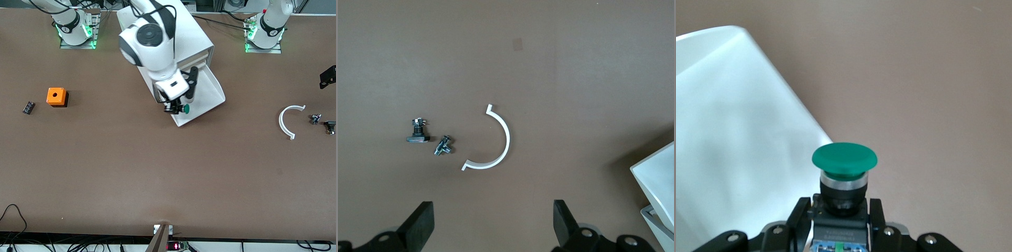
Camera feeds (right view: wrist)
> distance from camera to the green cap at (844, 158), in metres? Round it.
Its depth is about 0.13m.
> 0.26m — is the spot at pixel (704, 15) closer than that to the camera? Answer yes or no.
No
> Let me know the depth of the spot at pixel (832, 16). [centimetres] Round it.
The camera is 41cm from the spot at pixel (832, 16).
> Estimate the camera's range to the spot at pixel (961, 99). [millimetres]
Maybe 410mm.
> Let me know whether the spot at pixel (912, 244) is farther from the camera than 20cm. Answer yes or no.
No
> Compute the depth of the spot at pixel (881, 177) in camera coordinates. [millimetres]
I'd estimate 393mm.
